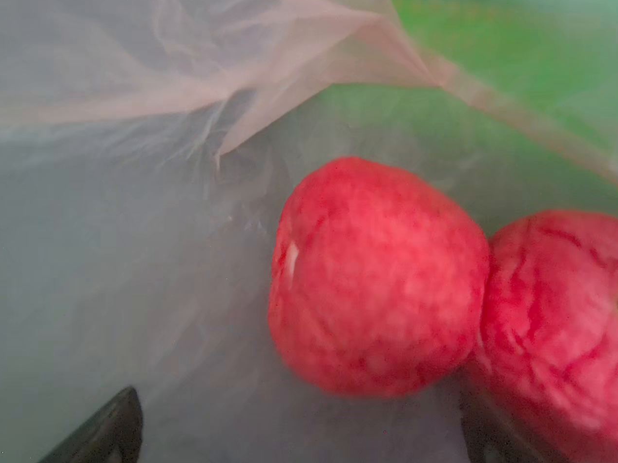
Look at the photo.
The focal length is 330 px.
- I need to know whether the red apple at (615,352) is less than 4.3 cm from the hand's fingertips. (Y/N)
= N
